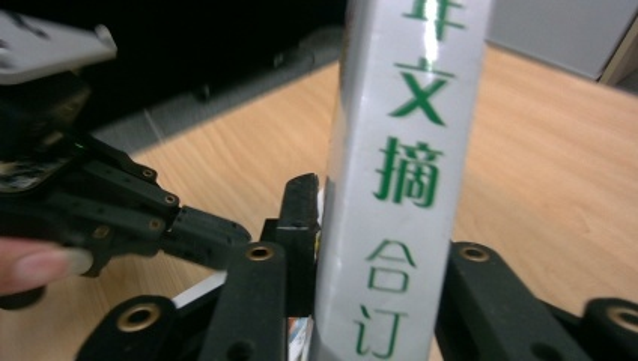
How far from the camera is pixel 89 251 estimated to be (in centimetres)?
13.9

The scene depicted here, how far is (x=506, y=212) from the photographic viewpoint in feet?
0.796

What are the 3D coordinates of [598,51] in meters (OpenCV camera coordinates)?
(0.982, -0.453, 1.133)

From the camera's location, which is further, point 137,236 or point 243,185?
point 243,185

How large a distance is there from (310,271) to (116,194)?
0.446 ft

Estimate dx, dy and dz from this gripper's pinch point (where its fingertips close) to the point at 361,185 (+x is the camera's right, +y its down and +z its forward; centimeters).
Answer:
(-0.1, -0.7, -5.5)

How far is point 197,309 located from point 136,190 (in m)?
0.127

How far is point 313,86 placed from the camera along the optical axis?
1.255ft

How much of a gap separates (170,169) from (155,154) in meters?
0.033

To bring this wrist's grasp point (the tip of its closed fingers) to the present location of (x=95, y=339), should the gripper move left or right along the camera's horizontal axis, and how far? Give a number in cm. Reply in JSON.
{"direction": "left", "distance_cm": 4.5}

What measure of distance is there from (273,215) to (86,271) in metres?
0.138

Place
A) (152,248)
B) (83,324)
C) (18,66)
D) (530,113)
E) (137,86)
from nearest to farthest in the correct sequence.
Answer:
(18,66)
(152,248)
(83,324)
(530,113)
(137,86)

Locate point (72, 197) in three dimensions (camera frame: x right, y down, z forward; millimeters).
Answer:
(-116, 8, 153)

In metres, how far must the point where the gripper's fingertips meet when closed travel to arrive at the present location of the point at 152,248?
0.105

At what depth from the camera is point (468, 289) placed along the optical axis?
0.062m

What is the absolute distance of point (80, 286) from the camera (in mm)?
238

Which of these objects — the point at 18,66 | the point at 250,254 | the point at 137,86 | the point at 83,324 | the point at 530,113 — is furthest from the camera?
the point at 137,86

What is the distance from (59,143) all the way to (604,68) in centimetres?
155.2

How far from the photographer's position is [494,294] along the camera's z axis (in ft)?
0.198

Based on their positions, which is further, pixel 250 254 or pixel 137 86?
pixel 137 86

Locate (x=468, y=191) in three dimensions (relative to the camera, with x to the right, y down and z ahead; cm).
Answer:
(12.0, 0.8, 25.8)

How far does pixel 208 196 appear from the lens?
0.285 metres

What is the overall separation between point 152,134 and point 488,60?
4.267 feet

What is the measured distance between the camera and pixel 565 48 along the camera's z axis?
121.2 centimetres

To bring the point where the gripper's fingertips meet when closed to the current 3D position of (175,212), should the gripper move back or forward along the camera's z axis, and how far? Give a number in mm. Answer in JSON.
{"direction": "forward", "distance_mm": 63}

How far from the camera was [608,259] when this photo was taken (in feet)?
0.694

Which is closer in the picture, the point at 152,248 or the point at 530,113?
the point at 152,248
